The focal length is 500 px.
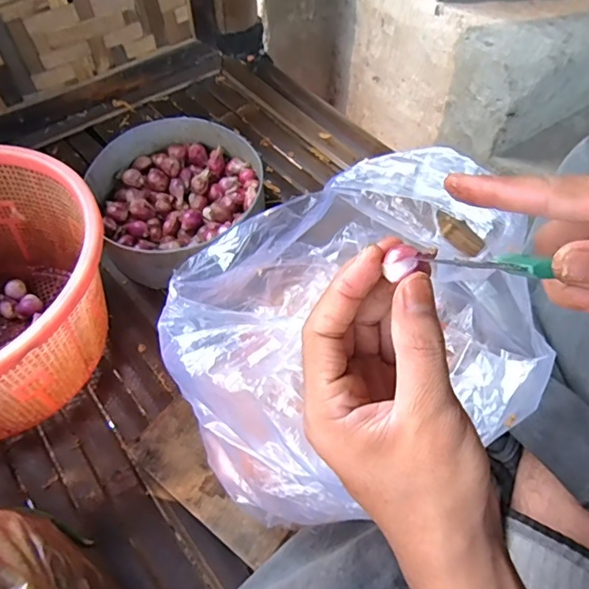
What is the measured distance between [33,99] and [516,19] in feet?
2.889

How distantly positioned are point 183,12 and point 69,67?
0.178 metres

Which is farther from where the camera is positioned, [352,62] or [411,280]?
[352,62]

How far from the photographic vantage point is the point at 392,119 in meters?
1.257

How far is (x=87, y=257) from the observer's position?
382 millimetres

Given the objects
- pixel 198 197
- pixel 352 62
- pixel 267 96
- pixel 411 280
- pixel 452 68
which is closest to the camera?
pixel 411 280

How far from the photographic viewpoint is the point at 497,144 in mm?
1038

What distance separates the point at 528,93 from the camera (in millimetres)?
946

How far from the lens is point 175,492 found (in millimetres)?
405

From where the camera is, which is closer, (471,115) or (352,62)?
(471,115)

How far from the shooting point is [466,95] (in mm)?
1031

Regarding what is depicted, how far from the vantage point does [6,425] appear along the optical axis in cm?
40.3

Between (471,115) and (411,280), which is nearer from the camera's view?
(411,280)

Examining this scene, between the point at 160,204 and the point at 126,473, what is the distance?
0.965ft

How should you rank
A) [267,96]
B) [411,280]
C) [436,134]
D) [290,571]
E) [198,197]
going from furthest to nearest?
1. [436,134]
2. [267,96]
3. [198,197]
4. [290,571]
5. [411,280]

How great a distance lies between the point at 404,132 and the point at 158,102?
2.337 ft

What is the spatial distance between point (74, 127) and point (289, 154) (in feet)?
0.980

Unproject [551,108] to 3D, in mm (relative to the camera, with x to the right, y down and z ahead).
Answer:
(546, -396, 1064)

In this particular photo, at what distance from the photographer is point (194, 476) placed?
16.23 inches

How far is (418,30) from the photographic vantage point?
1.047 metres

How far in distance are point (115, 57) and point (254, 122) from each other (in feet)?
0.669

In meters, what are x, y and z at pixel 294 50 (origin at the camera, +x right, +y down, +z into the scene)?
(-0.001, -0.600, 1.232)

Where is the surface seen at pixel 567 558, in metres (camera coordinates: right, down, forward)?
(0.168, 0.163, 0.308)
